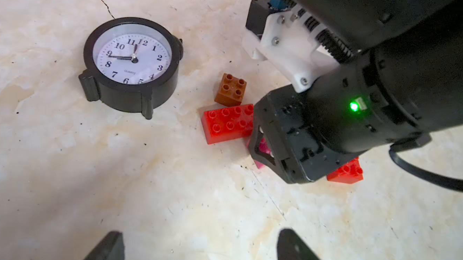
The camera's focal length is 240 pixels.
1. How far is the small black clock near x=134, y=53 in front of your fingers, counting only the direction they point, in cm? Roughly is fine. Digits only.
21
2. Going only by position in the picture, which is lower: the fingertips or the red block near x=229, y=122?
the fingertips
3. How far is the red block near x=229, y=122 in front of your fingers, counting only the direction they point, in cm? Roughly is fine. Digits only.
16
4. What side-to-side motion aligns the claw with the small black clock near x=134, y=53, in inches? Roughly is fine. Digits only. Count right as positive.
-3
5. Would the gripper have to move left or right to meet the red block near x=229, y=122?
right
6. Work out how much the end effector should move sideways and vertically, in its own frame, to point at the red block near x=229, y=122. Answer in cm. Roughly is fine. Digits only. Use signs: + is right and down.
(3, 4)
